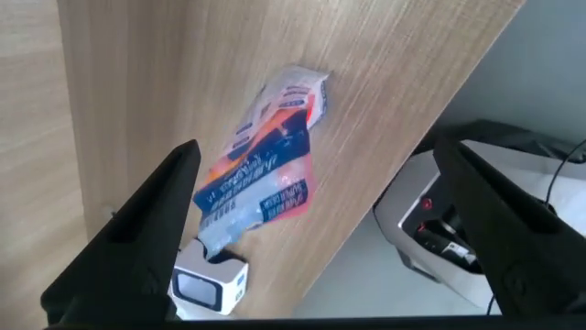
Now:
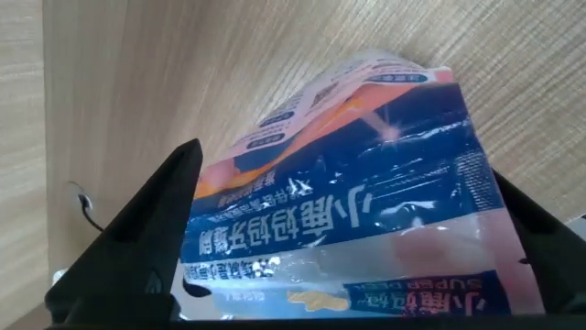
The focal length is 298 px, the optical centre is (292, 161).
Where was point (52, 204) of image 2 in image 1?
[90, 228]
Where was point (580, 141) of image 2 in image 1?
[385, 94]
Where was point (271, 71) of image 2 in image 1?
[224, 90]
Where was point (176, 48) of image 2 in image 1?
[163, 88]
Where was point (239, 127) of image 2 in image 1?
[214, 130]
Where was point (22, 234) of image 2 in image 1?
[71, 257]
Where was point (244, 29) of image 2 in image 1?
[202, 69]
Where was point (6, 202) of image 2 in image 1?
[58, 229]
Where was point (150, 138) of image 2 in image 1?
[158, 153]
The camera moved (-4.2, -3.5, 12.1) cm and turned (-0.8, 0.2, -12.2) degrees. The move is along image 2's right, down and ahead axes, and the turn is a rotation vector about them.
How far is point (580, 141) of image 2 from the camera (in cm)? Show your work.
Match in image 1: (385, 94)
Lens distortion: small
With the camera's turn undone = (385, 94) rotated by (0.8, -0.2, 12.2) degrees = (397, 111)
Disparity in x = 397 − 580 = -183 px
Pixels from centre = 397 − 292 = 105 px
Depth = (focal length × move right − pixels from centre × move ahead) ÷ disparity = (298 × (-4.2) − 105 × 12.1) ÷ (-183) = (-1251.6 − 1270.5) ÷ (-183) = -2522.1 ÷ (-183) = 13.8 cm
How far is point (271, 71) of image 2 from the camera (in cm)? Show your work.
Match in image 1: (224, 90)
Lens distortion: small
With the camera's turn undone = (224, 90) rotated by (0.8, -0.2, 12.2) degrees = (240, 73)
Disparity in x = 240 − 271 = -31 px
Pixels from centre = 240 − 292 = -52 px
Depth = (focal length × move right − pixels from centre × move ahead) ÷ disparity = (298 × (-4.2) − (-52) × 12.1) ÷ (-31) = (-1251.6 − (-629.2)) ÷ (-31) = -622.4 ÷ (-31) = 20.1 cm
